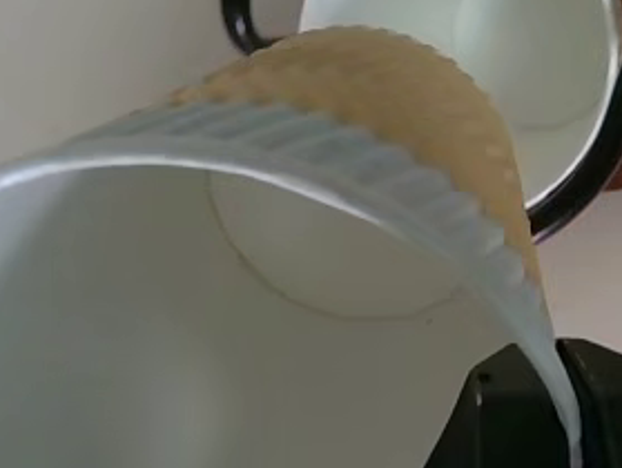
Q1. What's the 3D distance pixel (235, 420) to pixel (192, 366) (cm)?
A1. About 1.1 centimetres, straight-line.

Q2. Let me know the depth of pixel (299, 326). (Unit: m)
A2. Roughly 0.161 metres.

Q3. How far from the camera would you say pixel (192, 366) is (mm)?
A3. 141 millimetres.

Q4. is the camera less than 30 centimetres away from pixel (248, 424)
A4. yes

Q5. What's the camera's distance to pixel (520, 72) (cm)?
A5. Depth: 26.6 centimetres.

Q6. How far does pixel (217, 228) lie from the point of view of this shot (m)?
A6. Looks like 0.156 metres.

